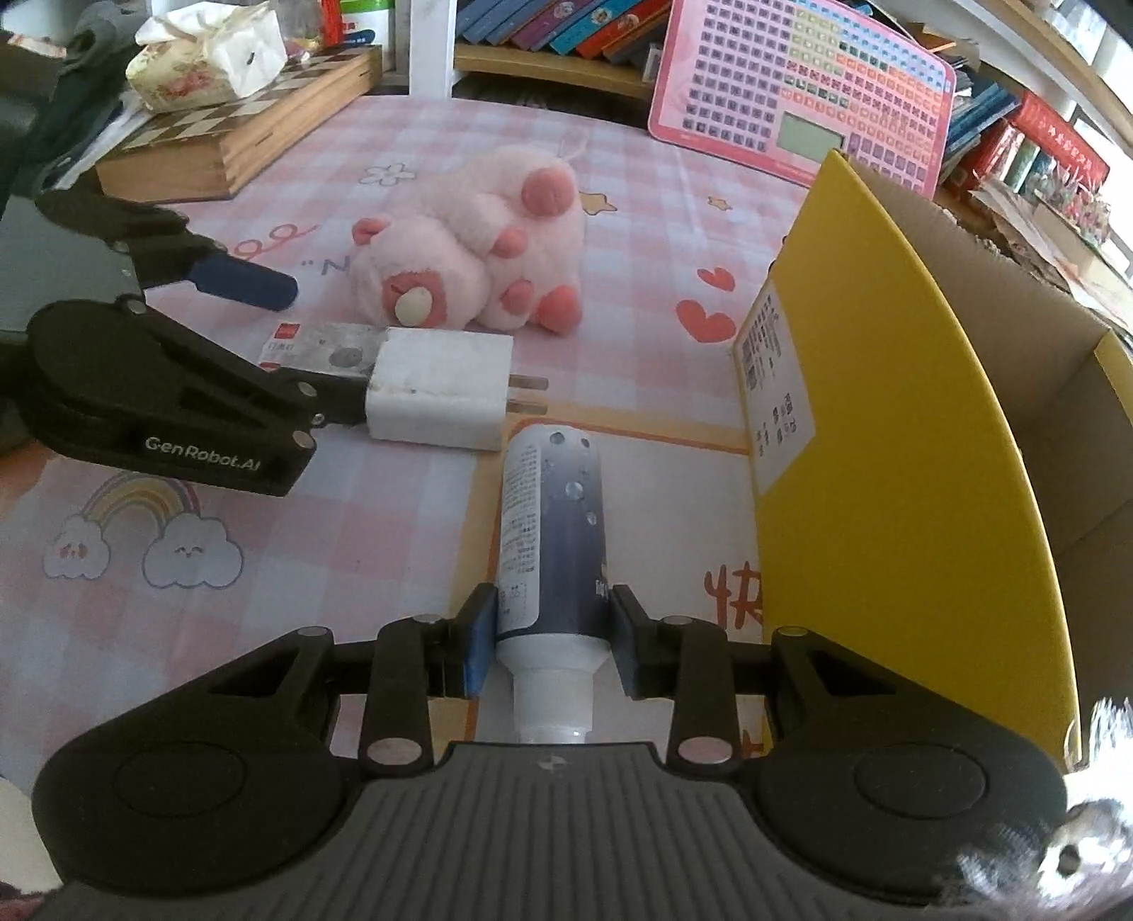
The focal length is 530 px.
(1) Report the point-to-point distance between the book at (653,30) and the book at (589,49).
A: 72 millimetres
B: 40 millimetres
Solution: A
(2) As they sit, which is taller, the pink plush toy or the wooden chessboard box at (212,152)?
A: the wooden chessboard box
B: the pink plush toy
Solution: B
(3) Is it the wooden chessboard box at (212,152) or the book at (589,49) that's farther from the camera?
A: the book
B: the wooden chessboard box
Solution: A
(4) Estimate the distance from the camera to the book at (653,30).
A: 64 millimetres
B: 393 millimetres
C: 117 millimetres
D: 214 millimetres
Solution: B
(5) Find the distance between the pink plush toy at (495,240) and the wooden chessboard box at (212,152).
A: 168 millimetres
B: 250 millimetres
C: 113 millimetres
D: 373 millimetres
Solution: B
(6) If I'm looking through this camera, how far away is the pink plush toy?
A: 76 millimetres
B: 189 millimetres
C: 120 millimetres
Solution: B
